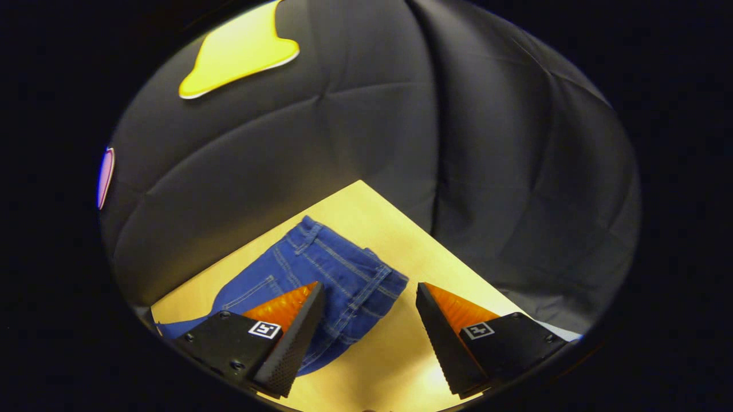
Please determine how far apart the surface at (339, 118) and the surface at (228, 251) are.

Approx. 38.2 cm

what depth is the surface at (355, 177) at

Approx. 37.9 cm

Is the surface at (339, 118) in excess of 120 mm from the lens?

Yes

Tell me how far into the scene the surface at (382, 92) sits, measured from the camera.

Approx. 27.8 cm

